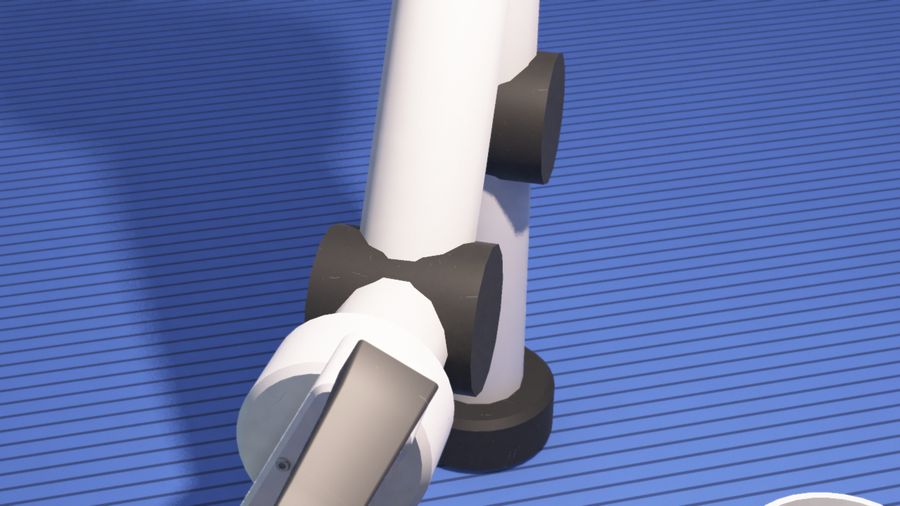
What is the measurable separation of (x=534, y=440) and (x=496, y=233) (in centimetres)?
13.1

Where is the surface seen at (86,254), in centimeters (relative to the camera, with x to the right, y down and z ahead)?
(-24.2, 0.1, 96.6)

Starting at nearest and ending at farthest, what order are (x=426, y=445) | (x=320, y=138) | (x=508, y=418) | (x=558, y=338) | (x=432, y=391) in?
(x=432, y=391) < (x=426, y=445) < (x=508, y=418) < (x=558, y=338) < (x=320, y=138)

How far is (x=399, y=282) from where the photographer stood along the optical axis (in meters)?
0.587

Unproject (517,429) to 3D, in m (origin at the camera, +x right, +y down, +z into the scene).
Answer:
(0.036, 0.094, 0.774)

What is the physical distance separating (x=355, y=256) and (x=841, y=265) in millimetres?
469

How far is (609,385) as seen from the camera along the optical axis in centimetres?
85.1

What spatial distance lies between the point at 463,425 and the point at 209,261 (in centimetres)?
26.7

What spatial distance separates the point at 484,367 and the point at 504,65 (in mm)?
147

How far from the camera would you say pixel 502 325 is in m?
0.756

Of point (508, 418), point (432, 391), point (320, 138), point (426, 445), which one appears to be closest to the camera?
point (432, 391)

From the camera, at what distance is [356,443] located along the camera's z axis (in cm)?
41.8

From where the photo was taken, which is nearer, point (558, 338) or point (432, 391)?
point (432, 391)

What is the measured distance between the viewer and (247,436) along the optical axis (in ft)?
1.719

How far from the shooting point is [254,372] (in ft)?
2.820

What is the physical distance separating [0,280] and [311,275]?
16.43 inches

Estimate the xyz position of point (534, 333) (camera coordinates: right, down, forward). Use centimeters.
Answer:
(5.2, 4.9, 89.4)

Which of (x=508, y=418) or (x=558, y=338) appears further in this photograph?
(x=558, y=338)

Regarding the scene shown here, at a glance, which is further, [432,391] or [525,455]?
[525,455]

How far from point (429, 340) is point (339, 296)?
4.7 centimetres

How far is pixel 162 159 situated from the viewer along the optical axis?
42.26 inches

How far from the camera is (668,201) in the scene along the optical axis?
1027 mm

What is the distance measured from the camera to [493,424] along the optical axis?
0.769m
